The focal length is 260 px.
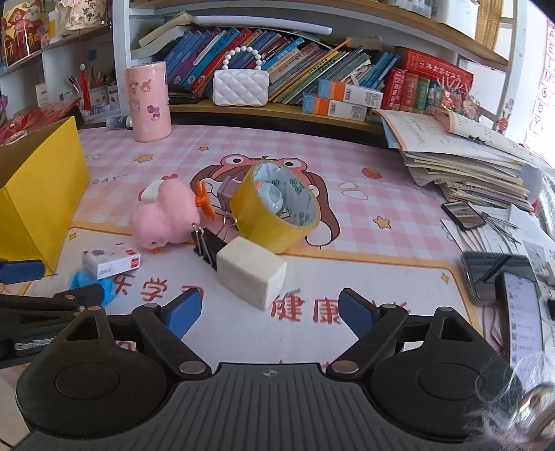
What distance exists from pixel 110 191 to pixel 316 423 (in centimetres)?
39.5

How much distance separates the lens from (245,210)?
23.7cm

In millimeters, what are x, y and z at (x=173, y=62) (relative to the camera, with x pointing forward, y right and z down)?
(525, -243, -428)

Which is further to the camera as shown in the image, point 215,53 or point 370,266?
point 215,53

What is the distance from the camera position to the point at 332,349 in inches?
7.47

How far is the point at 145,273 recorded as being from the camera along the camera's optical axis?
0.232 metres

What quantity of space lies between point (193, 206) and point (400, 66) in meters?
0.609

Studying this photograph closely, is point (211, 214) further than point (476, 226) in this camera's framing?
No

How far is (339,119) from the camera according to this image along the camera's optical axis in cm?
51.8

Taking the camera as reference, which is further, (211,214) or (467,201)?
(467,201)

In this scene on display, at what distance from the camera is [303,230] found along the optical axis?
233 mm

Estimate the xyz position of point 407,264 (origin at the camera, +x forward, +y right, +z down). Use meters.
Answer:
(0.263, 0.158, 0.038)

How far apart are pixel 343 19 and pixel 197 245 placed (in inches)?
25.41

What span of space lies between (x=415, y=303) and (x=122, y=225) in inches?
13.42

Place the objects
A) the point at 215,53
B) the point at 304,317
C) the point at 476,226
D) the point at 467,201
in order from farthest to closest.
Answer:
the point at 215,53 → the point at 467,201 → the point at 476,226 → the point at 304,317

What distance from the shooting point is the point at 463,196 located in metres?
0.355

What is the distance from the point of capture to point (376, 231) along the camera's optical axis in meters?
0.302

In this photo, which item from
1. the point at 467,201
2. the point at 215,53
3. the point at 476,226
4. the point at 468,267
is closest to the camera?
the point at 468,267

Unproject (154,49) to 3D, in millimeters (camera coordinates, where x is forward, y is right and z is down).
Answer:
(464, -276, -436)

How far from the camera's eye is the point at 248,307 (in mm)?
217

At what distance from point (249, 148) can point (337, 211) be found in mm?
218

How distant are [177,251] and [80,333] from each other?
7.71 inches

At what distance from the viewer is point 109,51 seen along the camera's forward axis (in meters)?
0.648
